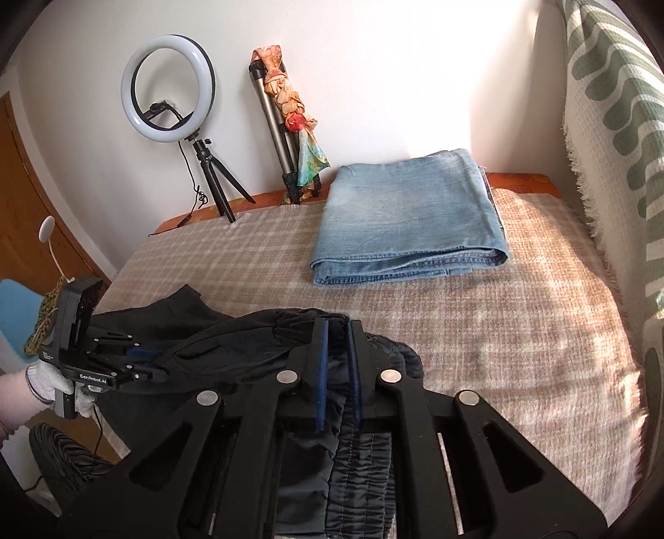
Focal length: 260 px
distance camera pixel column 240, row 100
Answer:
445 mm.
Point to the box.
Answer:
Not in frame.
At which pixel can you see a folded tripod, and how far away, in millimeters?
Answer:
column 282, row 124, 413 mm
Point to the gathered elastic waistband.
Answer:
column 357, row 456
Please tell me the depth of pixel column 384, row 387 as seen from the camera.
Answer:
70 mm.
